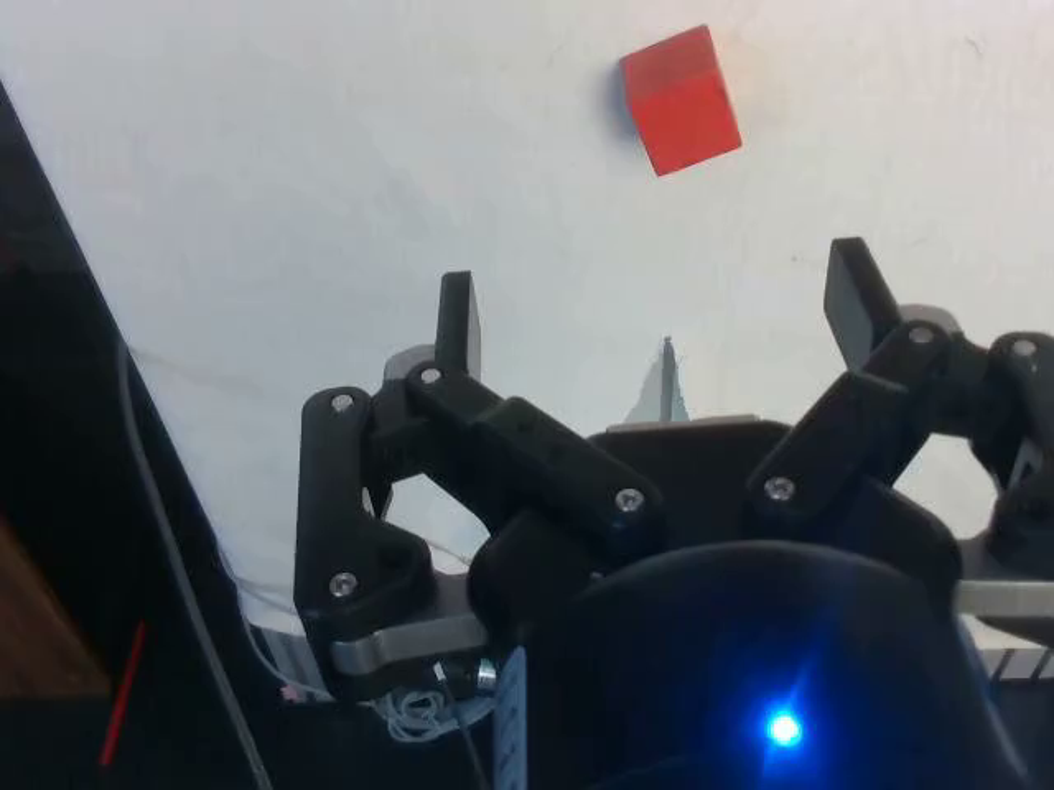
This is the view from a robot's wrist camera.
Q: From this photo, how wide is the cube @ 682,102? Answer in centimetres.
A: 5 centimetres
